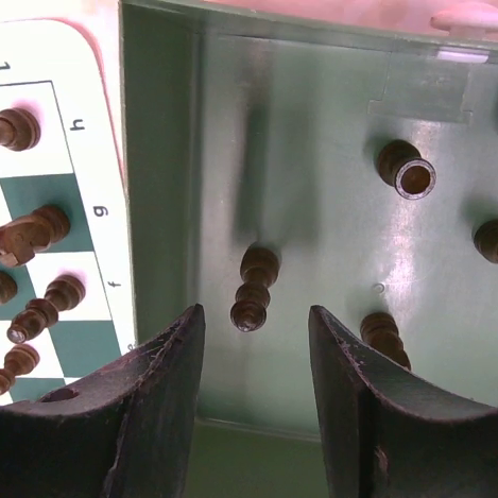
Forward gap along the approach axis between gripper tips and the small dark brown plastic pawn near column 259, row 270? 27 mm
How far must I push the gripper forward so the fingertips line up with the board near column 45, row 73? 82 mm
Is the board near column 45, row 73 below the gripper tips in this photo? no
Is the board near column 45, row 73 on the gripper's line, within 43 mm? no
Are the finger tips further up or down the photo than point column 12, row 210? down
